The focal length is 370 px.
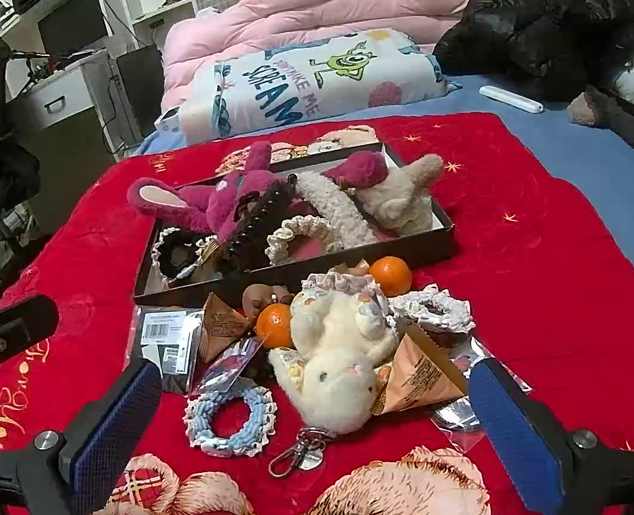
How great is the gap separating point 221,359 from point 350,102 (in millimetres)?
630

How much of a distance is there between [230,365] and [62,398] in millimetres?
186

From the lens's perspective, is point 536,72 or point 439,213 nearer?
point 439,213

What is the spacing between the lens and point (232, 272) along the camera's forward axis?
31.5 centimetres

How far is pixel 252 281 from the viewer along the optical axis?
324 mm

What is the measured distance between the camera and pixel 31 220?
64.12 inches

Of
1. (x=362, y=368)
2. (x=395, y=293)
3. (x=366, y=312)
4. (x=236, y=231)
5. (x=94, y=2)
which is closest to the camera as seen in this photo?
(x=362, y=368)

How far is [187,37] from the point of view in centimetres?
103.1

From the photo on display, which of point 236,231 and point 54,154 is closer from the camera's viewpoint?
point 236,231

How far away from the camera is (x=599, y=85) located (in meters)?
0.591

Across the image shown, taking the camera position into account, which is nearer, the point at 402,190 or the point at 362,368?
the point at 362,368

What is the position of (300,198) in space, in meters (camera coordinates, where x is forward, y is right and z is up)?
(0.379, -0.017, 0.062)

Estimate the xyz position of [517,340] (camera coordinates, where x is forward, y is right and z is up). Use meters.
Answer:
(0.248, 0.155, -0.065)

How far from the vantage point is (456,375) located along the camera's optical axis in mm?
216

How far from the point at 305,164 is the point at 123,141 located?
109.3 cm

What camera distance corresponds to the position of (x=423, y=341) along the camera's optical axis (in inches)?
8.68

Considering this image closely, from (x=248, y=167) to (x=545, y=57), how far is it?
67.6 centimetres

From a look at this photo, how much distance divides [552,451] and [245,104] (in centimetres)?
77.7

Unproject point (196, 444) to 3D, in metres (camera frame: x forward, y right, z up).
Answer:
(0.219, -0.083, -0.129)

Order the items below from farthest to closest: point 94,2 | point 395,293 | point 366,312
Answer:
point 94,2 → point 395,293 → point 366,312

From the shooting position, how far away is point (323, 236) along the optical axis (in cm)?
33.5

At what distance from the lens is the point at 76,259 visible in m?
0.457

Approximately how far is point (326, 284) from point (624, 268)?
29.8 centimetres
